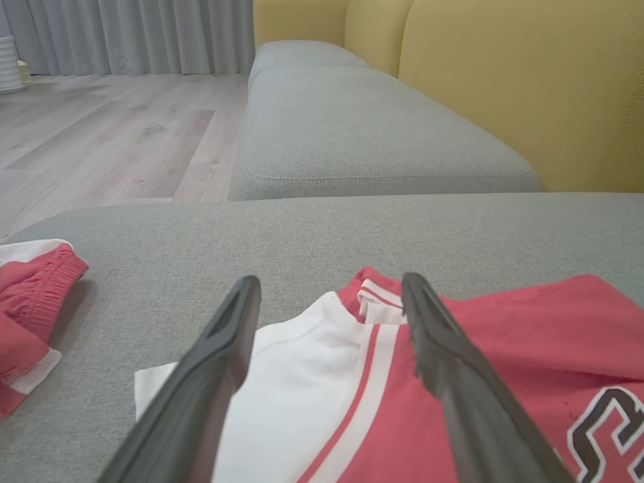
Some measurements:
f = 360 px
(1) please estimate depth for the spot at pixel [417, 187]
(in cm) Return JSON.
Solution: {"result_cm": 59.9}
(2) Not the pixel distance, the real one: how far is the spot at pixel [288, 128] from the spot at pixel [125, 145] (cm)? Return JSON.
Solution: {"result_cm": 131.8}
(3) Does the spot at pixel [498, 119] lie beyond 50cm of the camera? Return JSON.
Solution: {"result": true}
(4) Estimate depth: the spot at pixel [292, 397]. (in cm) Return JSON.
Solution: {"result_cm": 19.2}
(5) how far away is the spot at pixel [288, 128] from the camera in this shot
(in cm) Return JSON.
Solution: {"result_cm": 70.7}
(6) Is the spot at pixel [395, 115] more in the foreground than the spot at pixel [166, 96]? Return JSON.
Solution: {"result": true}
(7) Tell me how far into the scene the spot at pixel [125, 145] sits, measured from the camera. (in cm) Return JSON.
Solution: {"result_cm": 168.8}
